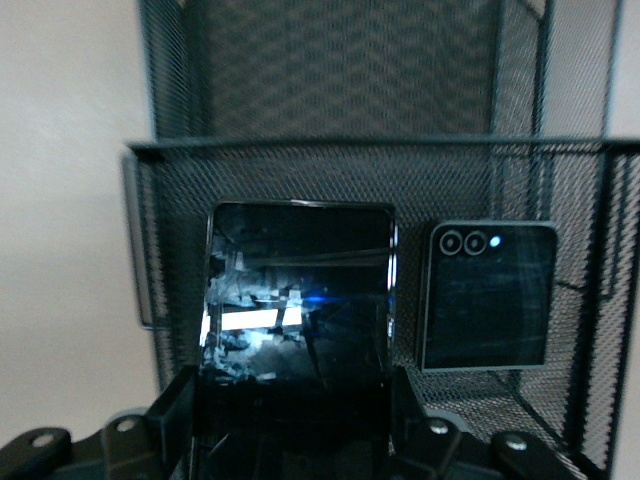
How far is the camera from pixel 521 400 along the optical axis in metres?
0.29

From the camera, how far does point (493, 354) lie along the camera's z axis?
213mm

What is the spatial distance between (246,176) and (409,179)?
0.274 feet

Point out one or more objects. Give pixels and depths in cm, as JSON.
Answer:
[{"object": "long black phone", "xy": [296, 299], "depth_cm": 16.2}, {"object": "small black phone", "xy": [489, 296], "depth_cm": 20.8}]

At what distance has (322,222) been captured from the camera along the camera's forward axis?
6.46 inches

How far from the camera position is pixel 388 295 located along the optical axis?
0.510 feet

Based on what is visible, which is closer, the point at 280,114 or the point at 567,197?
the point at 567,197

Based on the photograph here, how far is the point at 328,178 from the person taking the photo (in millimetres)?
196

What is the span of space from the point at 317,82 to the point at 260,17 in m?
0.06

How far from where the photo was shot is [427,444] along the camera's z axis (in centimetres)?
10.2

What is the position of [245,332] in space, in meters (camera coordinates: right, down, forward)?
(-0.032, 0.038, 0.160)

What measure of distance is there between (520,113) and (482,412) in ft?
0.80

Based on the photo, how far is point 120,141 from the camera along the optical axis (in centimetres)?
30.3

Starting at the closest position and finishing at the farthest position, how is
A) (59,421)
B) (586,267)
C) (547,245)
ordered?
1. (547,245)
2. (586,267)
3. (59,421)

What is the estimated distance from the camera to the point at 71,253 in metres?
0.31

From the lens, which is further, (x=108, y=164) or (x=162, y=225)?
(x=108, y=164)

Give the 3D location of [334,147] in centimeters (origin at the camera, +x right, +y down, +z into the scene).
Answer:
(0.6, -4.4, 18.1)

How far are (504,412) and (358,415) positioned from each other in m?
0.19
